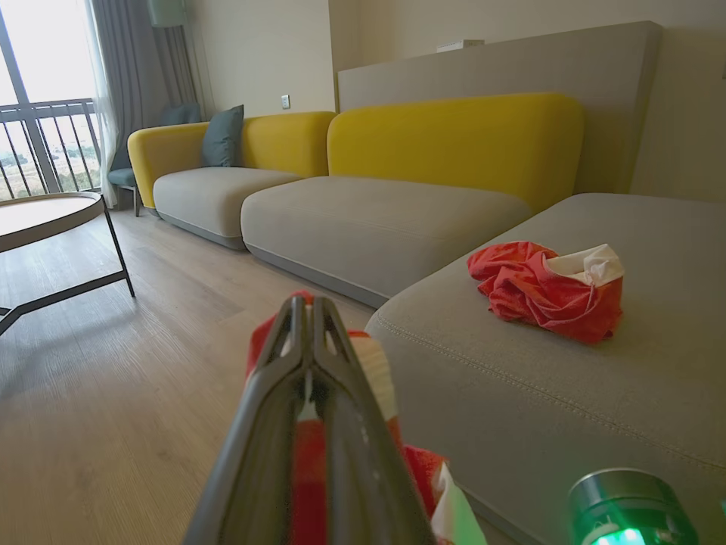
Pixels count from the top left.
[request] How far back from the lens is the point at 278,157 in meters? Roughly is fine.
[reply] From the viewpoint of this photo, the point at 278,157 is 2.2 m away.
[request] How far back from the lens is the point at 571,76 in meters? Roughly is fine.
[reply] From the viewpoint of this photo, the point at 571,76 is 1.4 m away.
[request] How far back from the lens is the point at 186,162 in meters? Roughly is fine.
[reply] From the viewpoint of this photo, the point at 186,162 is 2.5 m away.
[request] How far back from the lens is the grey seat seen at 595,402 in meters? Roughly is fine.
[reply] From the viewpoint of this photo, the grey seat seen at 595,402 is 0.5 m away.
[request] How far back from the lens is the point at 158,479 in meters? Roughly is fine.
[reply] From the viewpoint of this photo, the point at 158,479 is 0.7 m away.
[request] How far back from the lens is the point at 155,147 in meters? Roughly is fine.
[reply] From the viewpoint of this photo, the point at 155,147 is 2.4 m away.
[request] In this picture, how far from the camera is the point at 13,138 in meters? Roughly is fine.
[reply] The range from the camera to the point at 13,138 is 2.4 m.
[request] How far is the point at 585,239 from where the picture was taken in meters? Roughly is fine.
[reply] Along the camera's viewing axis, the point at 585,239 is 0.9 m out.
